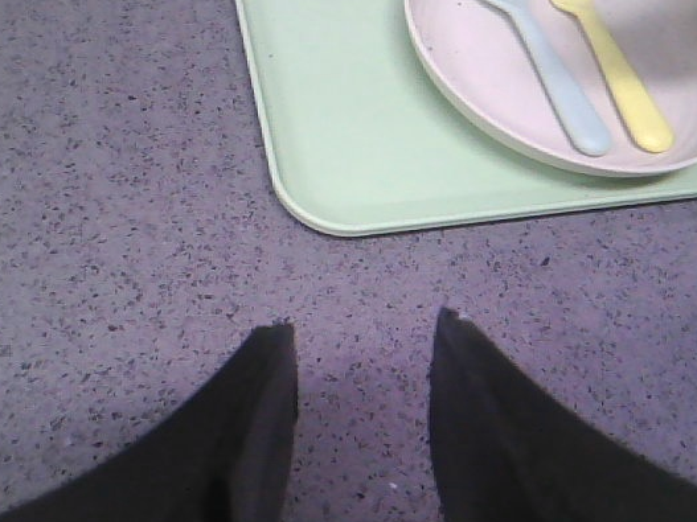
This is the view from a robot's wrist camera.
[request] I want to know how far point column 176, row 483 is from the camera.
(a) 0.146 m
(b) 0.308 m
(c) 0.070 m
[reply] c
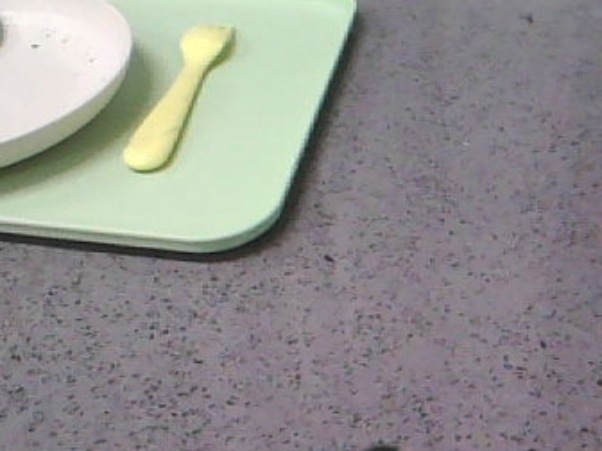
[request] I want to know how far point column 481, row 17 is from the camera.
(a) 0.559 m
(b) 0.975 m
[reply] a
